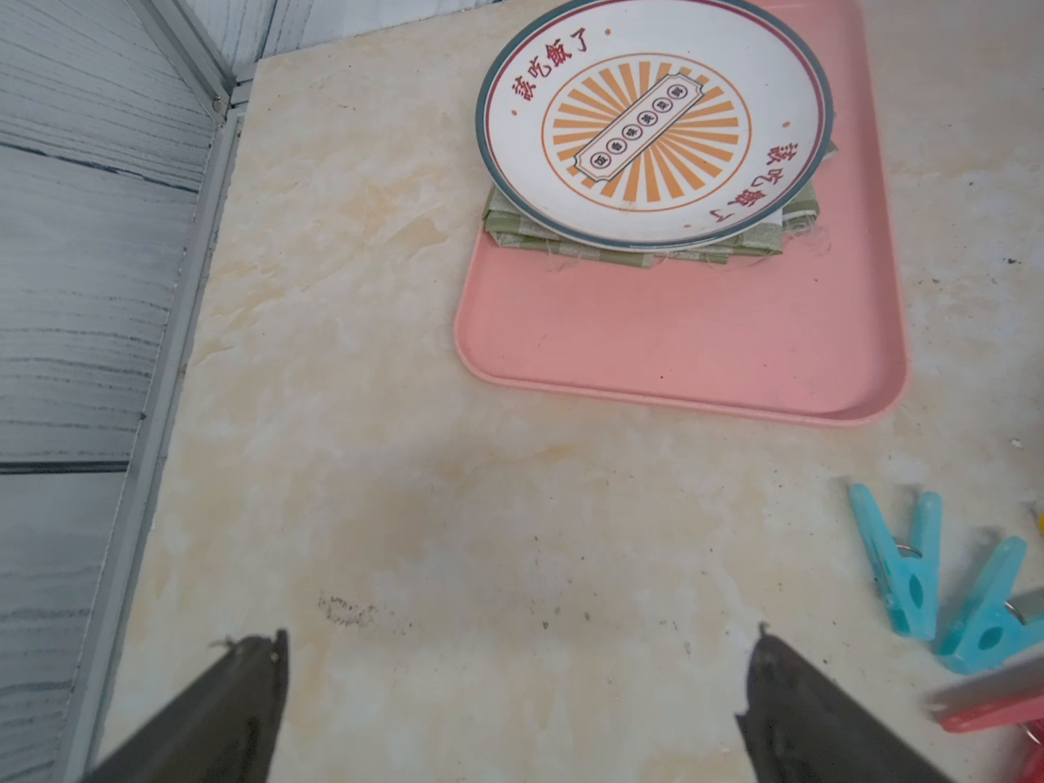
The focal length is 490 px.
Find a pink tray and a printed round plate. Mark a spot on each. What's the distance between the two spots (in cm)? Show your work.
Pink tray: at (769, 337), depth: about 24.3 cm
Printed round plate: at (653, 105), depth: about 29.9 cm
Difference across the image: about 14.2 cm
Depth difference = 29.9 - 24.3 = 5.6 cm
Distance = sqrt(difference across the image^2 + depth difference^2) = sqrt(14.2^2 + 5.6^2) = 15.3 cm
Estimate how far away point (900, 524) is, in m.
0.20
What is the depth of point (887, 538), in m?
0.19
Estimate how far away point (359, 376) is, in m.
0.28
